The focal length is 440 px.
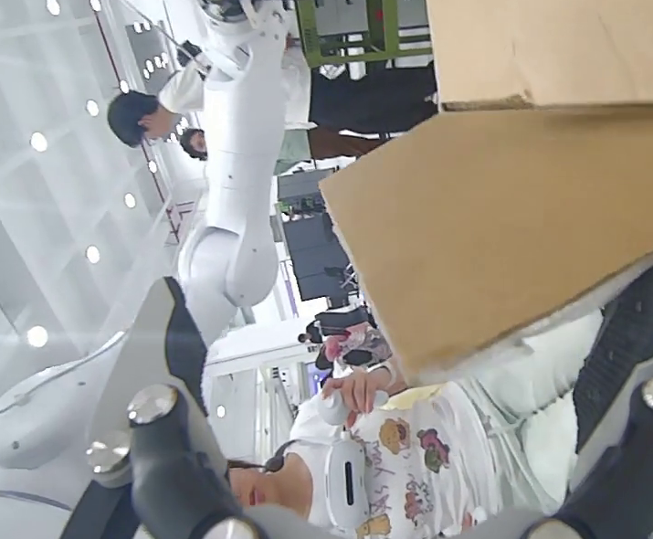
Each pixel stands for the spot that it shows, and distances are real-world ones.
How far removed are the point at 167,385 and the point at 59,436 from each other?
428 mm

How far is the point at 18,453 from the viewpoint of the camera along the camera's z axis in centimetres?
41.5

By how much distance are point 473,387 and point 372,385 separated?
22.1 cm

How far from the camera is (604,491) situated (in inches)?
2.21

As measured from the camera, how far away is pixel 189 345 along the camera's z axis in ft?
0.36

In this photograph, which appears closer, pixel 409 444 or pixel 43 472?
pixel 43 472

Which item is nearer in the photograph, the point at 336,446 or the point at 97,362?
the point at 97,362

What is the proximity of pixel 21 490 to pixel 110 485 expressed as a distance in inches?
15.70

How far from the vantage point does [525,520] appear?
0.06 meters

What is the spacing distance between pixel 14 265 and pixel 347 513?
544.8cm

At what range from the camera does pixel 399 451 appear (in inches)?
34.92

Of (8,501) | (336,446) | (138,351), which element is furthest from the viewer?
(336,446)

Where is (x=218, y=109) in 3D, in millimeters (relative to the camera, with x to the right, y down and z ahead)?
(-133, -195, 553)

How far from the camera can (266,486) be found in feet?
2.81

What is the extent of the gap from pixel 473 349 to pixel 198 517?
0.05m

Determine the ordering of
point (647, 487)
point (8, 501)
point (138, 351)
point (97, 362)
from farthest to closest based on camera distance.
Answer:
point (97, 362) > point (8, 501) > point (138, 351) > point (647, 487)

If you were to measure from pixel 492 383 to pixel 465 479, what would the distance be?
19.0 cm

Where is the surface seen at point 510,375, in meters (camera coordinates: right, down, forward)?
(0.353, 0.211, 0.820)

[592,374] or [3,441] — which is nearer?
[592,374]

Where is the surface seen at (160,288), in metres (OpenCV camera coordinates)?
(-0.041, 0.005, 0.118)

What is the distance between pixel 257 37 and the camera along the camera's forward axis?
1.646 ft

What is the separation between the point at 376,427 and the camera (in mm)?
916

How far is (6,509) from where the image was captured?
331mm
